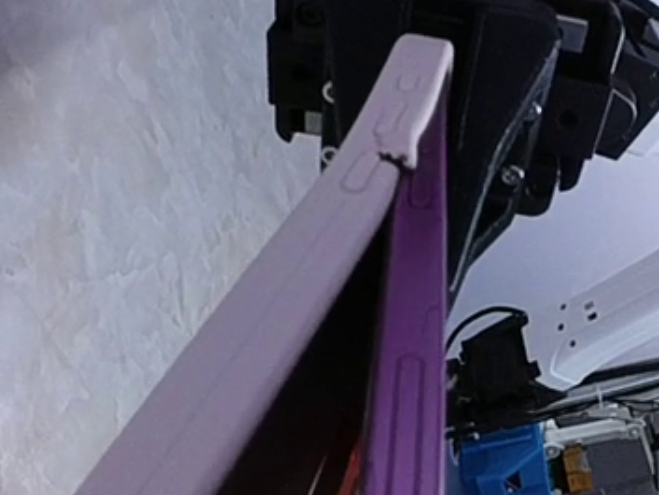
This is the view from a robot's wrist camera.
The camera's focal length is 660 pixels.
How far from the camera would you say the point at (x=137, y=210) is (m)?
0.267 meters

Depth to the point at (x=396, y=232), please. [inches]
3.7 inches

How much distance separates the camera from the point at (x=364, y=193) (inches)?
3.6 inches

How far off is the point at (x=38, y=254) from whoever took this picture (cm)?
20.0 centimeters

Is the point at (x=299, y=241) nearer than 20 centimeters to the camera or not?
yep

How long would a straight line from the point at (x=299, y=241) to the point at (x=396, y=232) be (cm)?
1.5 centimeters

